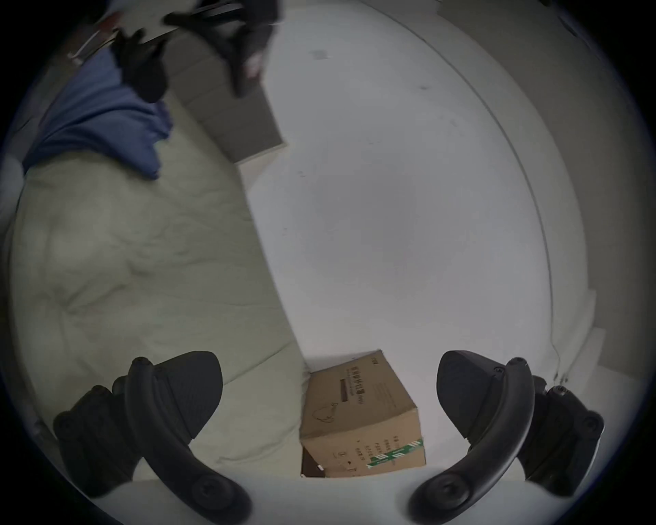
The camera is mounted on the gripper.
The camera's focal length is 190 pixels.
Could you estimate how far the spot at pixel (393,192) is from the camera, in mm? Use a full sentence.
The picture puts the spot at pixel (393,192) at a depth of 1193 millimeters.
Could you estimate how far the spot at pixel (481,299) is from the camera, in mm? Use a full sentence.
The picture puts the spot at pixel (481,299) at a depth of 1155 millimeters.
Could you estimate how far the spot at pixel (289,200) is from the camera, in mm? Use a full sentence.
The picture puts the spot at pixel (289,200) at a depth of 1172 millimeters.
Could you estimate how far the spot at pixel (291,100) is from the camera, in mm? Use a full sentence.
The picture puts the spot at pixel (291,100) at a depth of 1195 millimeters.
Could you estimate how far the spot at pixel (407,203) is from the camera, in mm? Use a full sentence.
The picture puts the spot at pixel (407,203) at a depth of 1192 millimeters.
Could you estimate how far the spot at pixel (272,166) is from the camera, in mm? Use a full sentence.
The picture puts the spot at pixel (272,166) at a depth of 1175 millimeters.
